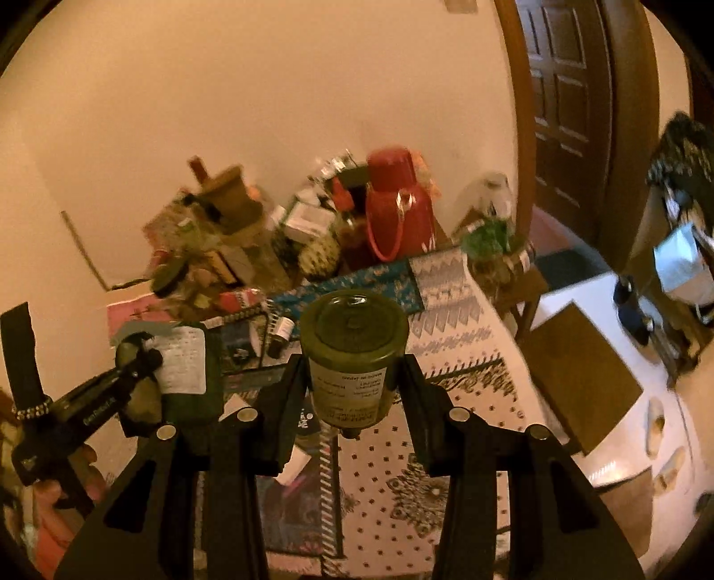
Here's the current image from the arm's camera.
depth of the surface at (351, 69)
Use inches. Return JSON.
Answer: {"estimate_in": 18.3}
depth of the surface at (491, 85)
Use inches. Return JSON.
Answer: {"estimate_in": 18.6}
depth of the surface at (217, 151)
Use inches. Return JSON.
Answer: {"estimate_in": 22.6}
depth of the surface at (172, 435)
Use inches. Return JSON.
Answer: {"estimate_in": 2.4}
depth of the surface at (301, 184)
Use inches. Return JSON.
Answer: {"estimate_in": 26.4}
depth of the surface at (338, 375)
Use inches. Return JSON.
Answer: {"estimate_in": 3.8}
